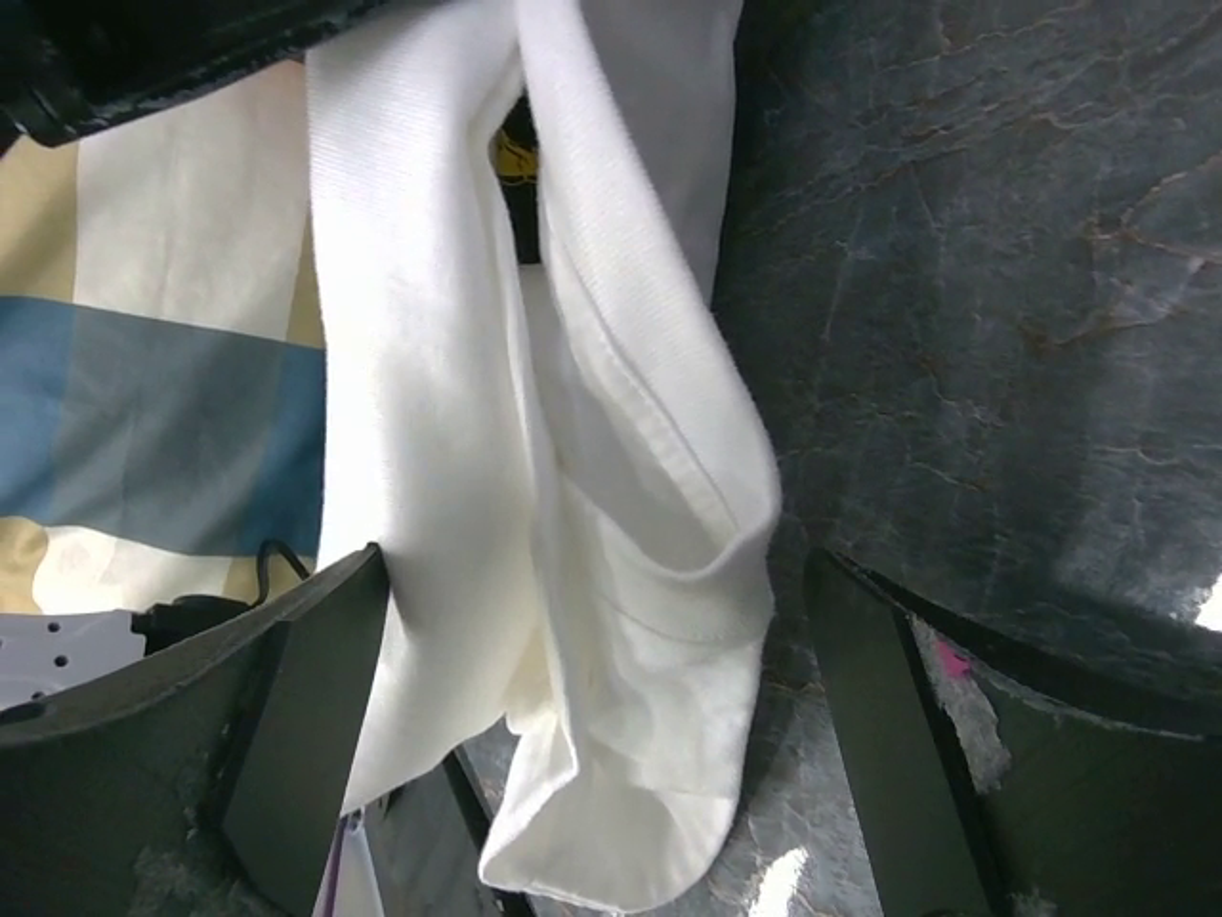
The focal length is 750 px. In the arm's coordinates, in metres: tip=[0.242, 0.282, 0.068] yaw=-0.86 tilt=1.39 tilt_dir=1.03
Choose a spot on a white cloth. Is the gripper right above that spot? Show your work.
White cloth: pixel (548, 449)
Where the gripper would land: (598, 564)
Error right in the picture ≈ 0.008 m (measured parallel to the ground, though from here the point appears left of the landing spot)
Error up in the picture ≈ 0.020 m
Picture right, in the arm's axes = (cos(yaw), sin(yaw)) = (cos(-0.86), sin(-0.86)) = (0.652, -0.758)
Picture up, in the arm's axes = (-sin(yaw), cos(yaw)) = (0.758, 0.652)
Move = error right × picture right + error up × picture up = 0.008 × (0.652, -0.758) + 0.020 × (0.758, 0.652) = (0.020, 0.007) m
New position = tip + move = (0.242, 0.282) + (0.020, 0.007) = (0.262, 0.289) m
Length of the move = √(0.020² + 0.007²) = 0.021 m
Lined up (within 0.02 m)? 0.021 ≥ 0.02, so no
